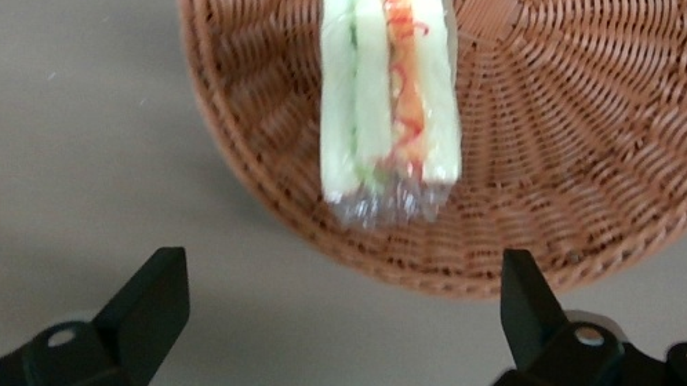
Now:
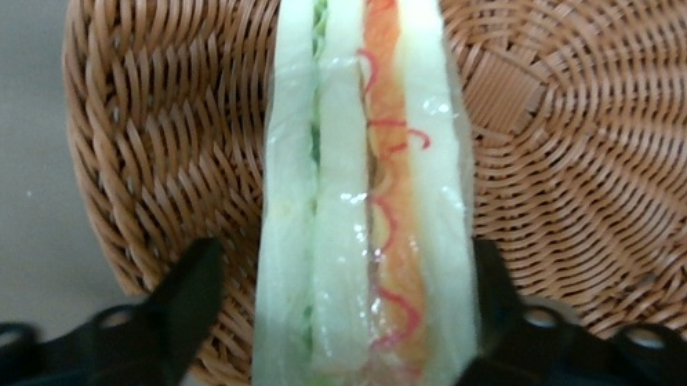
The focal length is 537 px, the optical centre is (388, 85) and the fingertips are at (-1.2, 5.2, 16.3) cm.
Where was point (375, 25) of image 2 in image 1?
out of view
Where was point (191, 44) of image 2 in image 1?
out of view
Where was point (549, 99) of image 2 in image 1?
[525, 14]
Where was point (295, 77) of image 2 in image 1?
out of view
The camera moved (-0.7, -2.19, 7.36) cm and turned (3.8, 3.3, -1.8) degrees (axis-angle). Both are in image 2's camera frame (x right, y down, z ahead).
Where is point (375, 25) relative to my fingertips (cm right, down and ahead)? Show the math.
Same point in image 1: out of view, so can't triangulate
Depth by eye ≈ 15.0 cm
Right of the camera = (x - centre x) * depth / focal length = (375 - 388) * 15.0 / 537 = -0.4 cm
Down from the camera = (y - centre y) * depth / focal length = (25 - 85) * 15.0 / 537 = -1.7 cm
Offset = (right, down, depth) - fingertips = (-0.4, -1.7, 15.0) - (-1.2, 5.2, 16.3) = (0.8, -6.9, -1.3) cm
Between the fingers? no
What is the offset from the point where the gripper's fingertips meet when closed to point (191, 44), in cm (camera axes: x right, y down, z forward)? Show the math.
Same point in image 1: out of view, so can't triangulate
Depth by eye ≈ 19.8 cm
Right of the camera = (x - centre x) * depth / focal length = (191 - 388) * 19.8 / 537 = -7.3 cm
Down from the camera = (y - centre y) * depth / focal length = (44 - 85) * 19.8 / 537 = -1.5 cm
Offset = (right, down, depth) - fingertips = (-7.3, -1.5, 19.8) - (-1.2, 5.2, 16.3) = (-6.1, -6.7, 3.5) cm
Between the fingers? no
